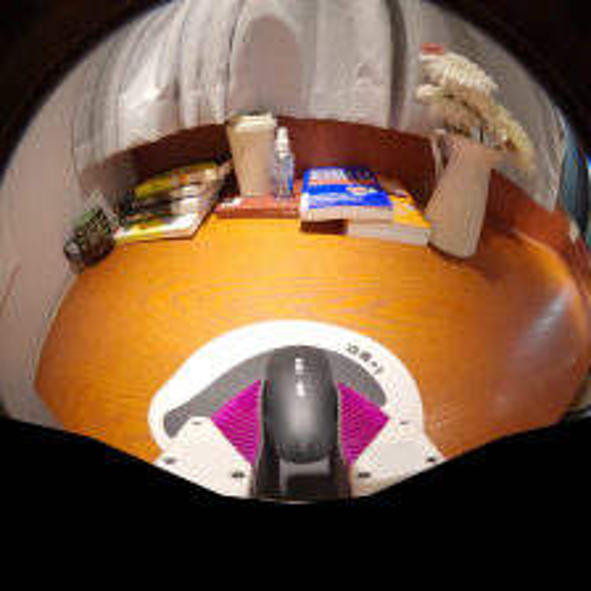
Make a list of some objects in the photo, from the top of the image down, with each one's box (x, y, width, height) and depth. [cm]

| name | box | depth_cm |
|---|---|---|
| white paper cup | [227, 113, 50, 85] | 31.6 |
| clear spray bottle | [272, 127, 24, 74] | 33.9 |
| white flower vase | [425, 129, 79, 130] | 29.5 |
| yellow black book | [135, 156, 97, 42] | 34.9 |
| blue book | [301, 166, 92, 56] | 36.7 |
| orange book | [346, 177, 84, 68] | 33.2 |
| red book | [214, 190, 87, 29] | 39.8 |

